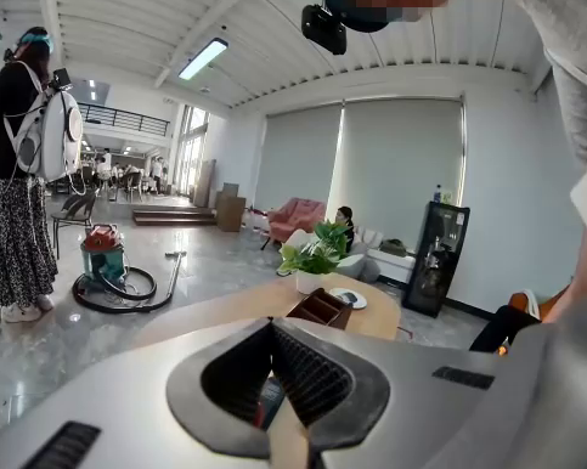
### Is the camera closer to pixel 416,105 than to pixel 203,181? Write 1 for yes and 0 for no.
1

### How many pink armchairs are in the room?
One

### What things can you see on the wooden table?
On the table there are a leafy green plant in a white pot, a dark brown box with compartments, and a white plate with something dark on it.

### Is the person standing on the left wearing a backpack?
Yes

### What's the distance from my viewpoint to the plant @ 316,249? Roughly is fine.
0.7 m

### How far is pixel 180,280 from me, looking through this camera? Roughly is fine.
1.4 m

